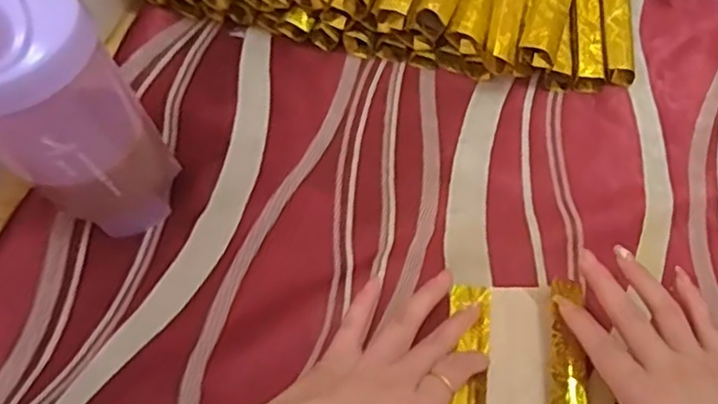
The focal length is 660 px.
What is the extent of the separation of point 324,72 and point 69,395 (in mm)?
273

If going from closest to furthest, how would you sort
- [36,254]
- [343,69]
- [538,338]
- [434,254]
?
1. [538,338]
2. [434,254]
3. [36,254]
4. [343,69]

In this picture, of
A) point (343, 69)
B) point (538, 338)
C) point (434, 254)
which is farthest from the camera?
point (343, 69)

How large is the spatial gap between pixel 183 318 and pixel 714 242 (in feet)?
1.119

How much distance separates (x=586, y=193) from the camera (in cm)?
43.2

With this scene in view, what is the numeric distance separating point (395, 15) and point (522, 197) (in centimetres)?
16.1

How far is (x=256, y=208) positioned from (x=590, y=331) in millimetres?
240

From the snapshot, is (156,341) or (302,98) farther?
(302,98)

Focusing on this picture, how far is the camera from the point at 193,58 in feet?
1.834

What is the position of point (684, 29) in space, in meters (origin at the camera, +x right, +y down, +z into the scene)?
(0.265, -0.142, 0.495)

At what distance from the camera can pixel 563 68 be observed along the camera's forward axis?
46.9cm

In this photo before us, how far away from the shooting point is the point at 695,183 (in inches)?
16.44

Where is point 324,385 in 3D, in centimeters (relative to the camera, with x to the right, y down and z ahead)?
(-1.4, 9.2, 33.9)

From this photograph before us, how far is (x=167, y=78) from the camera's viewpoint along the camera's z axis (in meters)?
0.547

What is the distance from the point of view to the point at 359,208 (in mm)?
458

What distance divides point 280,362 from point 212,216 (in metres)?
0.118

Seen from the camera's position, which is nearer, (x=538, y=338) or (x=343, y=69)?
(x=538, y=338)

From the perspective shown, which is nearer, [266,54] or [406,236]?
[406,236]

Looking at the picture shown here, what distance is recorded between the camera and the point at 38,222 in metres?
0.489

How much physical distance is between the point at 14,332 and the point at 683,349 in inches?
15.32

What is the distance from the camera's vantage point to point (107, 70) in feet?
1.435

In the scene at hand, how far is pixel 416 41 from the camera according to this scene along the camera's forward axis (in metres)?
0.507

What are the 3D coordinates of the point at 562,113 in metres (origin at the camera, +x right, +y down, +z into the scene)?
(0.154, -0.067, 0.477)
